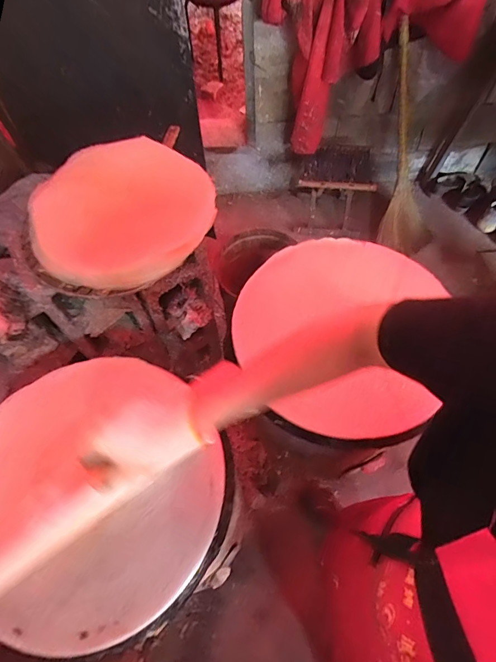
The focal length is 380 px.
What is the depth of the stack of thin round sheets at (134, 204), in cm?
78.4
